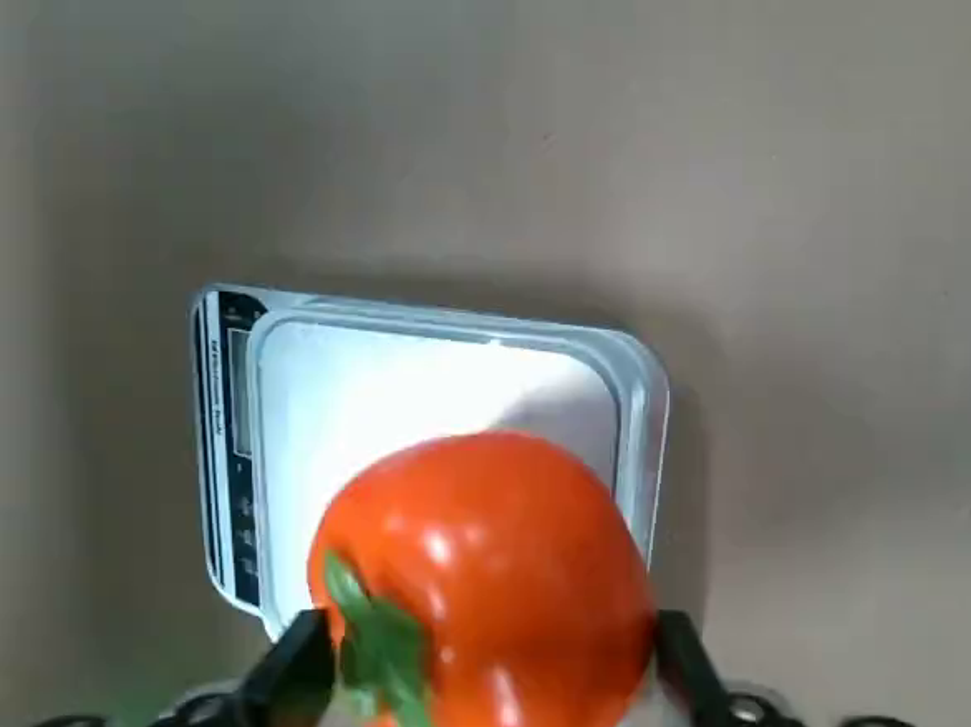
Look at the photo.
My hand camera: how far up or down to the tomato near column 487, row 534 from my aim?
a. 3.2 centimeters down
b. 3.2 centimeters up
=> b.
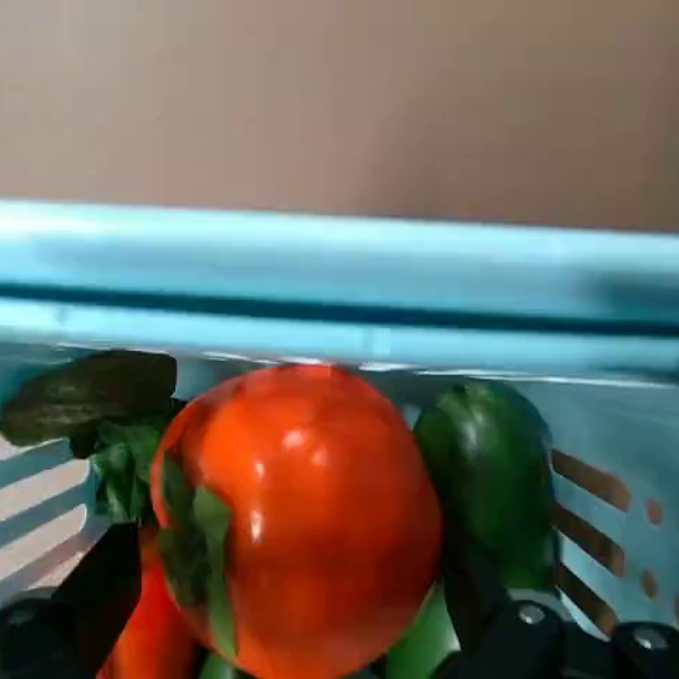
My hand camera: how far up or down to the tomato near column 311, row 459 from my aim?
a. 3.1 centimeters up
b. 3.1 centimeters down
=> a.
